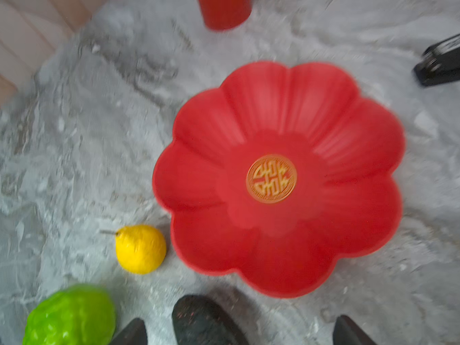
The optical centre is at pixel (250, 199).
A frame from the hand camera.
In inches, what is the displacement from the camera's optical center to the gold emblem? Use the axes x right, y down, z forward.
(1.7, -1.3, 11.1)
